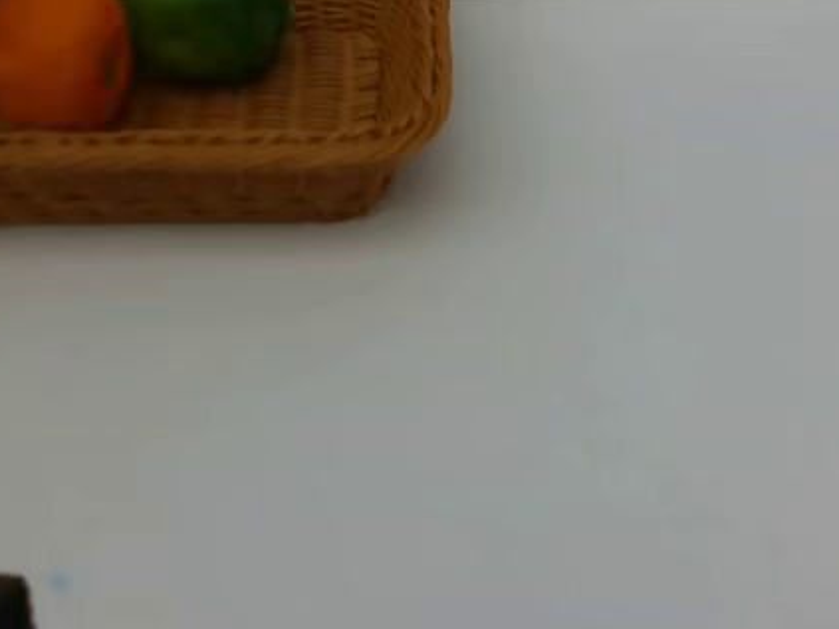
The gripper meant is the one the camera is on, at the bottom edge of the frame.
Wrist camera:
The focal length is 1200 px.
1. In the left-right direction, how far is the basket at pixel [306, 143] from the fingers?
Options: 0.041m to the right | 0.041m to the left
0.041m to the left
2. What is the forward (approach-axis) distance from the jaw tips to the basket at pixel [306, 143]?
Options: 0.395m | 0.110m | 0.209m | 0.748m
0.395m
